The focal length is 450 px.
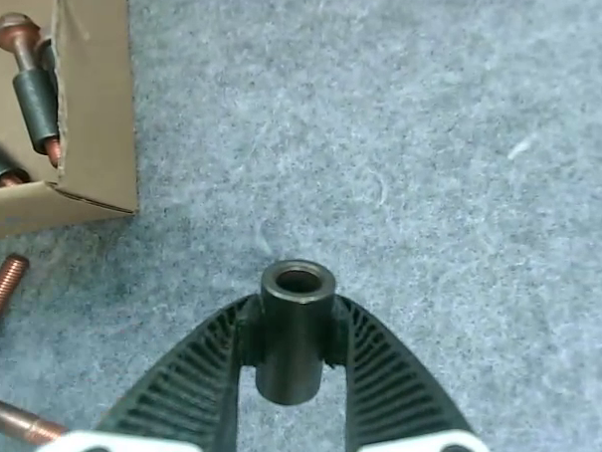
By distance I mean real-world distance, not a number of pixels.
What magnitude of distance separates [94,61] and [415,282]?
151mm

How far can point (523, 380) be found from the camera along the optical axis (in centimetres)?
15.7

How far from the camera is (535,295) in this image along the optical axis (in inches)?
6.29

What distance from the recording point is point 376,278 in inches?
6.81

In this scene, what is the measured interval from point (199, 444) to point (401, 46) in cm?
16.4

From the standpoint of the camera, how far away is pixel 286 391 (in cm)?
11.7

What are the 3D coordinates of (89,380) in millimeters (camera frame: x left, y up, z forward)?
(89, -65, 194)

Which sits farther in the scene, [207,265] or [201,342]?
[207,265]

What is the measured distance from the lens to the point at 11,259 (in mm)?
204

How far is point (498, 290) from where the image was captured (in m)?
0.163

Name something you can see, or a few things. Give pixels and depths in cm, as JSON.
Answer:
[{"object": "dark sleeve", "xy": [293, 367], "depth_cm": 11.4}]

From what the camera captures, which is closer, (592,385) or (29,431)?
(592,385)

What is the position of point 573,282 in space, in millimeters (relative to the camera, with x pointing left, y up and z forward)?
(-97, -20, 158)

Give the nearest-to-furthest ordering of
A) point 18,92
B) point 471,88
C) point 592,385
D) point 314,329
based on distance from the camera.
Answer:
point 314,329 < point 592,385 < point 471,88 < point 18,92

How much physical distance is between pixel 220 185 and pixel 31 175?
0.299 feet

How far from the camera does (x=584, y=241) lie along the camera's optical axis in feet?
0.520

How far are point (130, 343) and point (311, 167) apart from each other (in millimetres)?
105

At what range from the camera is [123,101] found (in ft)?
0.648
